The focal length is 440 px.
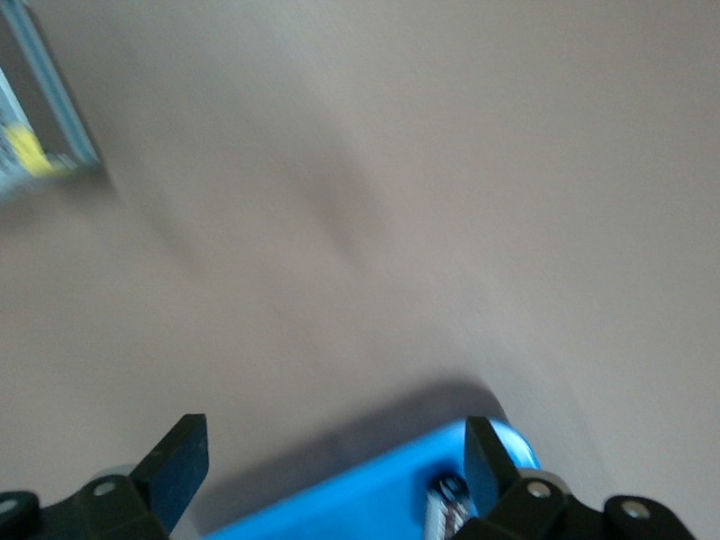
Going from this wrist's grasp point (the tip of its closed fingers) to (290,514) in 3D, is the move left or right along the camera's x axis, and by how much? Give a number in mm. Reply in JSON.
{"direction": "left", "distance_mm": 32}

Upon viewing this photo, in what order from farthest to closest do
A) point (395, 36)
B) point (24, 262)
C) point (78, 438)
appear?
point (78, 438)
point (24, 262)
point (395, 36)

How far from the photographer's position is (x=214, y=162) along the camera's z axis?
24.3 cm

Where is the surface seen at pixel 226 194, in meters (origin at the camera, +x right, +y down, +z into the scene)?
(-0.078, -0.046, 0.247)

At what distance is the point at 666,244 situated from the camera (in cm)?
26.1

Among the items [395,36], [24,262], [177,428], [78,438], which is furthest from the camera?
[78,438]

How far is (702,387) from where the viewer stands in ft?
0.927

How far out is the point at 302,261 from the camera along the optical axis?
257 millimetres

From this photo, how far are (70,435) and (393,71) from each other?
29.9 cm

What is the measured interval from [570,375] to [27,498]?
0.905ft

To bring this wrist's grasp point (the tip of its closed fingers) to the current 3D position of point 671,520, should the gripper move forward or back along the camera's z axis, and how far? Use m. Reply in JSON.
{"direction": "back", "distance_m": 0.072}

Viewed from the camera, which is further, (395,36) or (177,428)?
(395,36)

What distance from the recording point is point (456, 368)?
0.275m

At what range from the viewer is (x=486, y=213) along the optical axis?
0.254 meters

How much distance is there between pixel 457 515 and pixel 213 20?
12.35 inches

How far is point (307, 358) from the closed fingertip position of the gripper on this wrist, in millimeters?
110

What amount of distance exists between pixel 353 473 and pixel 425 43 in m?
0.243

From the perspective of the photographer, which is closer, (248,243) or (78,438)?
(248,243)

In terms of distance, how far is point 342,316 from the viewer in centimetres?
26.5

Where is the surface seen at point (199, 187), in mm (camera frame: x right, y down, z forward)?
(-93, -49, 246)

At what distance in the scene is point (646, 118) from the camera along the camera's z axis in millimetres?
244

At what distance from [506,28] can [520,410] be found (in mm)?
227

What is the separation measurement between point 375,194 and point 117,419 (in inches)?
8.51

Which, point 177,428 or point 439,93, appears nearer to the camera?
point 177,428

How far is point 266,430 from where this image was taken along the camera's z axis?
281mm

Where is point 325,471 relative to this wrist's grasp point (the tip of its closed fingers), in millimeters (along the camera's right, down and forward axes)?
(-15, 69, 125)

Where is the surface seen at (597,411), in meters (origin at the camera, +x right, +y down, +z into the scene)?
(0.154, 0.090, 0.284)
